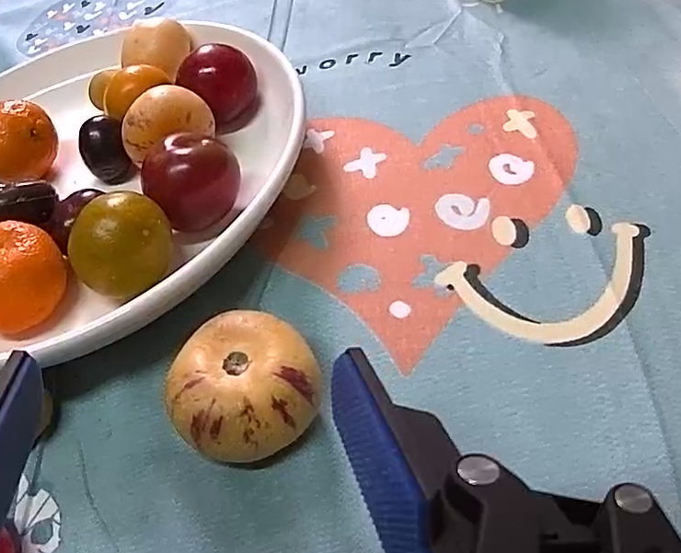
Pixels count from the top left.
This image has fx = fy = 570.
closest between the spot at pixel column 299, row 130 and the spot at pixel column 338, row 50: spot at pixel column 299, row 130
the spot at pixel column 252, row 194 depth (m): 0.231
the spot at pixel column 21, row 304 depth value (m): 0.184
distance from the spot at pixel column 19, row 287 to the spot at pixel column 379, row 318 (m): 0.129
distance the spot at pixel column 299, row 130 to the spot at pixel column 338, row 50 (m): 0.119
farther from camera (the spot at pixel column 379, row 318 vs the spot at pixel column 247, row 322): spot at pixel column 379, row 318
